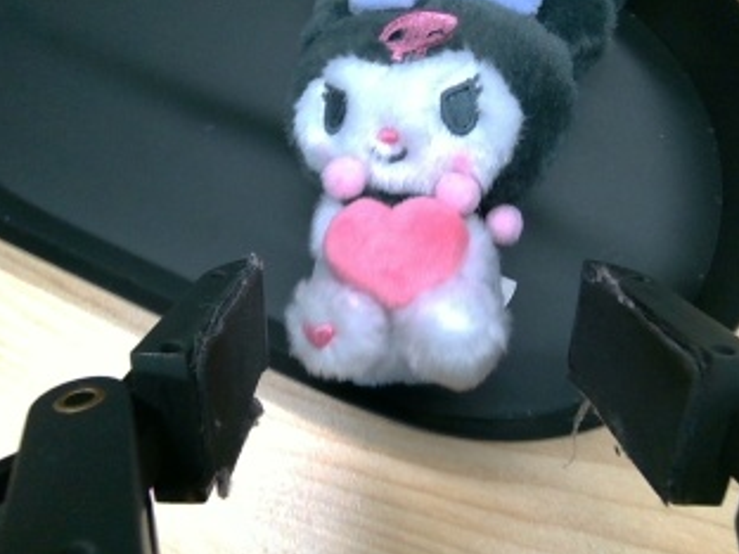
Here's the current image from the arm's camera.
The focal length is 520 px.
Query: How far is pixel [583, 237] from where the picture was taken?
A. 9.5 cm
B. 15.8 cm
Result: B. 15.8 cm
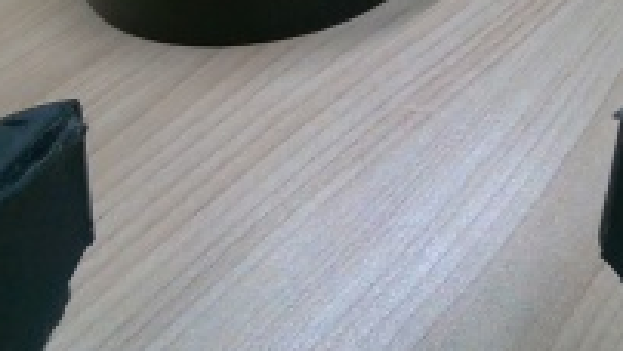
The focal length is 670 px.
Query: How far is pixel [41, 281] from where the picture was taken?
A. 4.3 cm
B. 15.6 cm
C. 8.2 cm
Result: C. 8.2 cm
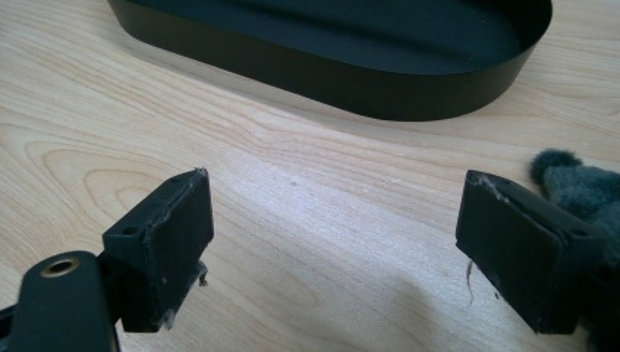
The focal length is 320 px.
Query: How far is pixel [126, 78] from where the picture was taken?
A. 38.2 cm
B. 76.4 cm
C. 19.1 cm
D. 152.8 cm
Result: C. 19.1 cm
